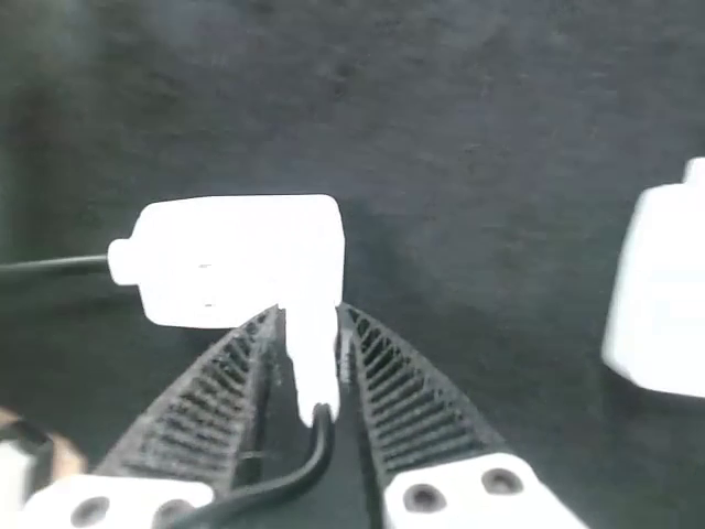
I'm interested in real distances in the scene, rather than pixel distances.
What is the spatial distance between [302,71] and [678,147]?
9.7 centimetres

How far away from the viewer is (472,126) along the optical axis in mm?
130

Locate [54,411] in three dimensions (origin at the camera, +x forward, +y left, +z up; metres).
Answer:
(0.153, 0.089, -0.047)

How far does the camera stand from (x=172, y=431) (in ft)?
0.283

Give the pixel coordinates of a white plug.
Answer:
(314,374)

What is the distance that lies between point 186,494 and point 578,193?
11.2 centimetres

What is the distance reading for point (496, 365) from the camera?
137 mm

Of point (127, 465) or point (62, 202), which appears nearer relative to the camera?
point (127, 465)

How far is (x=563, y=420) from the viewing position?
0.137m

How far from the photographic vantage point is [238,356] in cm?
10.8

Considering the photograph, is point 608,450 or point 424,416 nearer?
point 424,416

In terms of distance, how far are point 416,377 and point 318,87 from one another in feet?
0.259

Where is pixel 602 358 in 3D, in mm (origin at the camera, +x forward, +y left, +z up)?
(133, -68, -27)

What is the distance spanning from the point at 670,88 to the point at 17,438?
20.9cm

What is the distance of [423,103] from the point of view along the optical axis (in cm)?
13.0

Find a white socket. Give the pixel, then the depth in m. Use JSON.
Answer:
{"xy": [237, 258], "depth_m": 0.128}

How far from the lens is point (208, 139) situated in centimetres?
13.7

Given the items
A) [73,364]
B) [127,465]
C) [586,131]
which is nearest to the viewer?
[127,465]

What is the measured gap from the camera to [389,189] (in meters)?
0.134
